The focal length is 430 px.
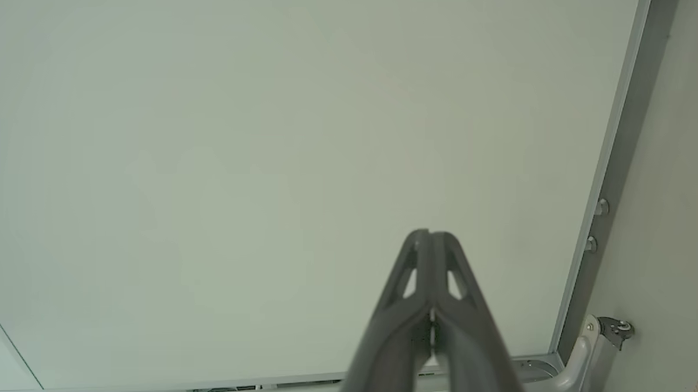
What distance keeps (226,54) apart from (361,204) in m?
0.319

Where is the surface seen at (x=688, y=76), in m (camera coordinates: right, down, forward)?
(0.517, -0.185, 0.582)

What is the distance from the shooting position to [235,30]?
2.123 ft

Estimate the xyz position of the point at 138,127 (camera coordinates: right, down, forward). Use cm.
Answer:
(-32.0, -10.5, 71.6)

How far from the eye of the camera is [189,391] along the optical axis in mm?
1016

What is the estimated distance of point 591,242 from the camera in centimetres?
86.4

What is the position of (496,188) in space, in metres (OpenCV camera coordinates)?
(0.267, -0.013, 0.751)

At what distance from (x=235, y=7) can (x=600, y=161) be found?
64.6 centimetres

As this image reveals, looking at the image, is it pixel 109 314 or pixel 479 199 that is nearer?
pixel 479 199

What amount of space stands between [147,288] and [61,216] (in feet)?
0.636

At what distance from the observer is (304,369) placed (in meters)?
0.982

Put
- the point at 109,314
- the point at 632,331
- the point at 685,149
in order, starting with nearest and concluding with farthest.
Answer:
the point at 685,149
the point at 632,331
the point at 109,314

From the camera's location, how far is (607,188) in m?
0.817

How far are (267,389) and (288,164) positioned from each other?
1.825 ft

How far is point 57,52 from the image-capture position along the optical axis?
0.666 meters

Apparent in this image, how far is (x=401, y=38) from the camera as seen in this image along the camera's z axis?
64.0 cm

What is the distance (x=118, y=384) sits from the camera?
3.340 feet

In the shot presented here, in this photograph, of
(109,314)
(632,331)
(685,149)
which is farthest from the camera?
(109,314)

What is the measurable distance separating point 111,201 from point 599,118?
0.841m

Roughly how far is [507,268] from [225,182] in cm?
56.1

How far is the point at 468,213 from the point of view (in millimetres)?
779

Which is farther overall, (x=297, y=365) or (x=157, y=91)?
(x=297, y=365)
